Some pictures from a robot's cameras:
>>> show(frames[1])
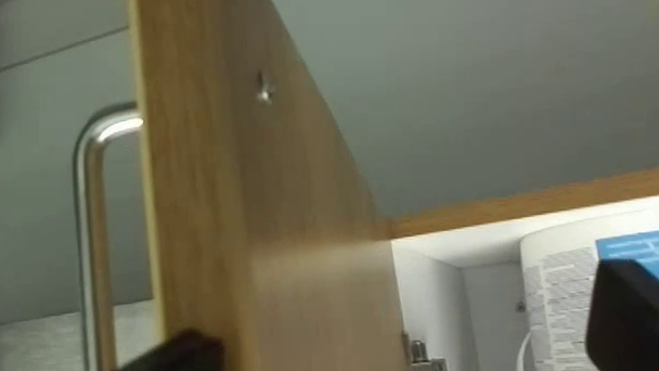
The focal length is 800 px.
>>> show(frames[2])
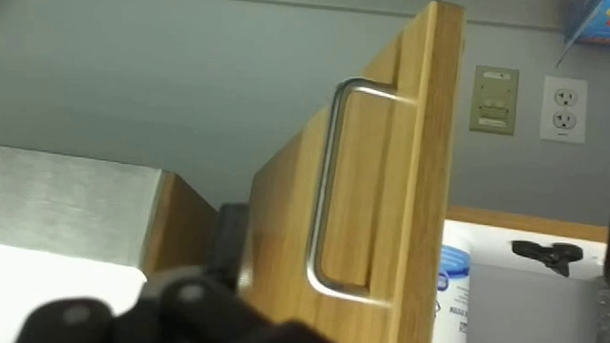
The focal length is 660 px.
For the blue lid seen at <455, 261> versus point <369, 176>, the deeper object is the blue lid seen at <455, 261>.
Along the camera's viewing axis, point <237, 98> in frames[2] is 1168 mm out.
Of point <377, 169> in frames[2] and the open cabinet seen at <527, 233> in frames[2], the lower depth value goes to point <377, 169> in frames[2].
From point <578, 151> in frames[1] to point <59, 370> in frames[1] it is 685 mm.
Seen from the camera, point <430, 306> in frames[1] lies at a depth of 683 mm.
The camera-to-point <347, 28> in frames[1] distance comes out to 1032 mm.
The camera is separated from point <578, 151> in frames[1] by 910 mm.
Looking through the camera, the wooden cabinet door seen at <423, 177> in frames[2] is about 291 mm away.
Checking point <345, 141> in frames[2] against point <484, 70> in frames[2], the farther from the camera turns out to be point <484, 70> in frames[2].
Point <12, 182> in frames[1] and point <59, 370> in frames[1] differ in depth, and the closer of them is point <59, 370> in frames[1].
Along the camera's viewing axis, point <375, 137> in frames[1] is 993 mm out.
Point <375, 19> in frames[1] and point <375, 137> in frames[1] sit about 153 mm from each other.
